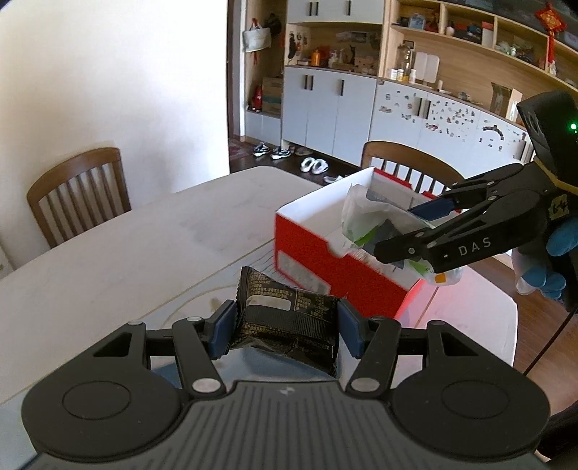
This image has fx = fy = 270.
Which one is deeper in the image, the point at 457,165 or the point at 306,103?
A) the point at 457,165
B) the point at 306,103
B

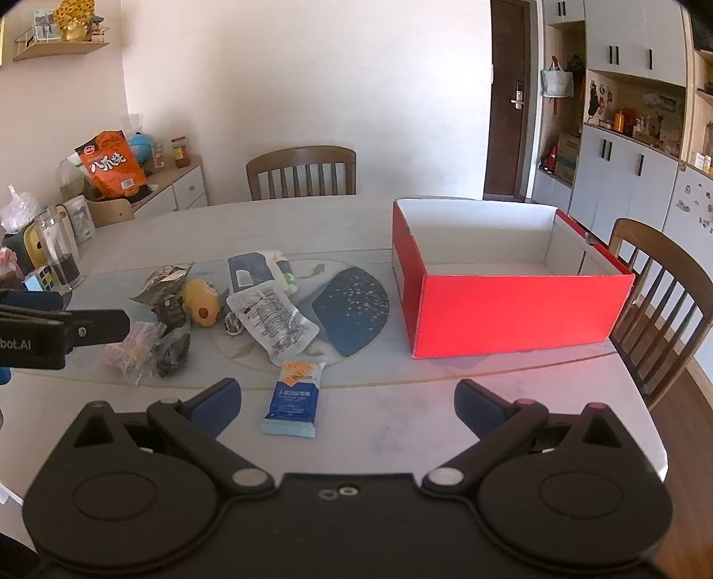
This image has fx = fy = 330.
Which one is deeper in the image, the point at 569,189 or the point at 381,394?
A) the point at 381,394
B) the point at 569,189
B

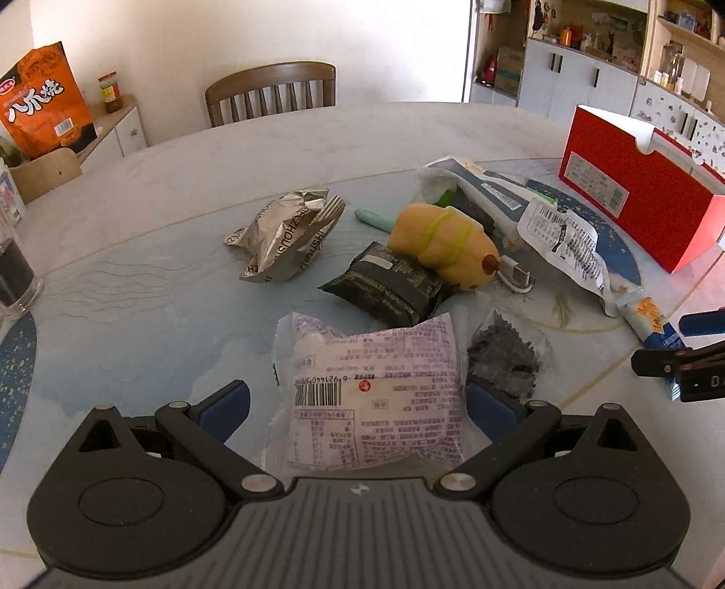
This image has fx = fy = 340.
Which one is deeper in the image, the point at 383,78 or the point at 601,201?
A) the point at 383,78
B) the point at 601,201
A

